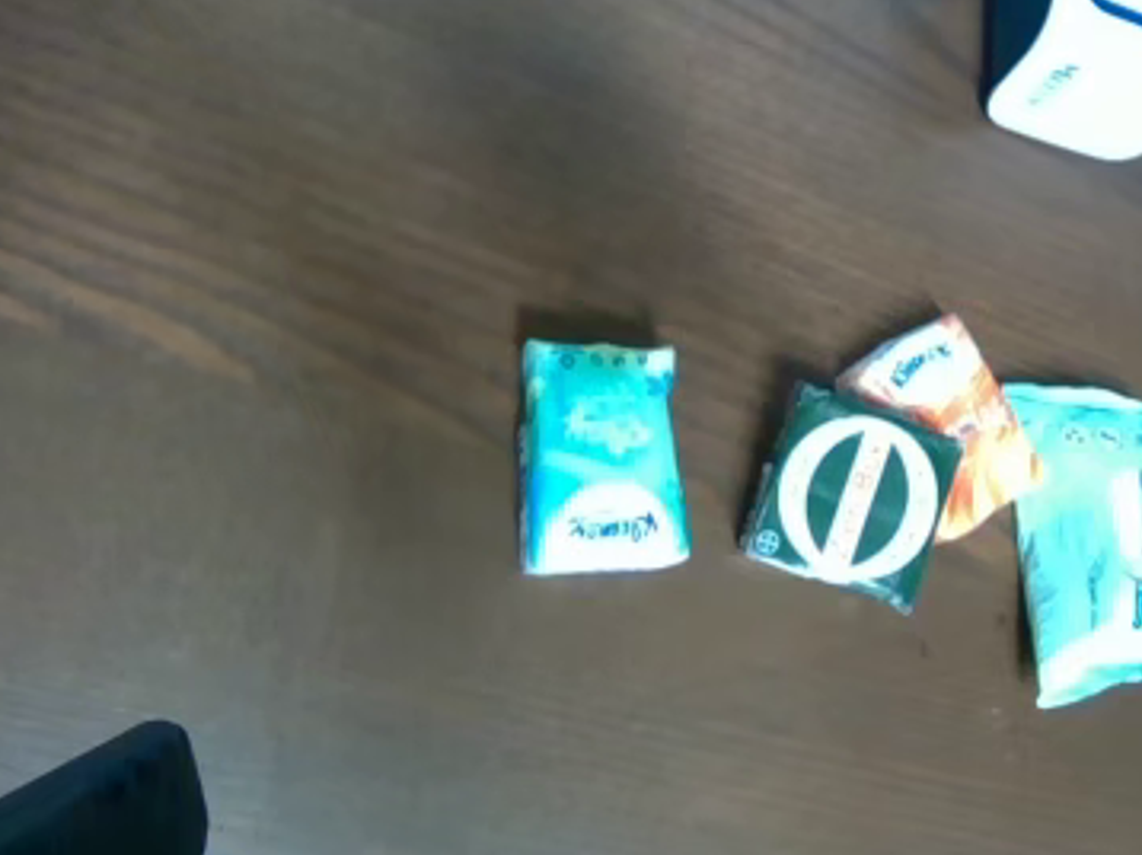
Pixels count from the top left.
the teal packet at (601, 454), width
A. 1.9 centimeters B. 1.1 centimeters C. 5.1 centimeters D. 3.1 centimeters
C. 5.1 centimeters

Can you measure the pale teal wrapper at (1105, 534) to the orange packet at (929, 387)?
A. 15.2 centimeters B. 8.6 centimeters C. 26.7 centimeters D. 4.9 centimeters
B. 8.6 centimeters

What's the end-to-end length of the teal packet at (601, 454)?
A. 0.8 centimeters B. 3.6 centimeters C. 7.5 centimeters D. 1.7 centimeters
C. 7.5 centimeters

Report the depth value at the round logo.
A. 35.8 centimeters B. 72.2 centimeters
A. 35.8 centimeters

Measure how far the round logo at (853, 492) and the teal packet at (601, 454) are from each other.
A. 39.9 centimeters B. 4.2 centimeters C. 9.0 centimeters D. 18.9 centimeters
C. 9.0 centimeters

